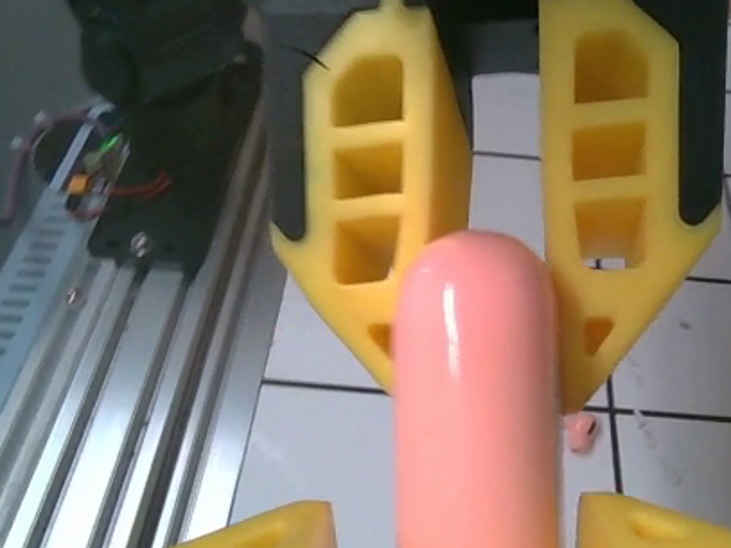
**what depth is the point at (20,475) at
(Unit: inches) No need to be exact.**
About 15 inches.

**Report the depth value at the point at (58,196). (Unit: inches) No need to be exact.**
About 19 inches.

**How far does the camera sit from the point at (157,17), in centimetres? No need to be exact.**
About 39 centimetres.

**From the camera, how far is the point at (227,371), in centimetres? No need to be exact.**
About 41 centimetres.

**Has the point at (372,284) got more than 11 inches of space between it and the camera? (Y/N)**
N.

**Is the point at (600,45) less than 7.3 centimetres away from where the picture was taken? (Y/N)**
N.

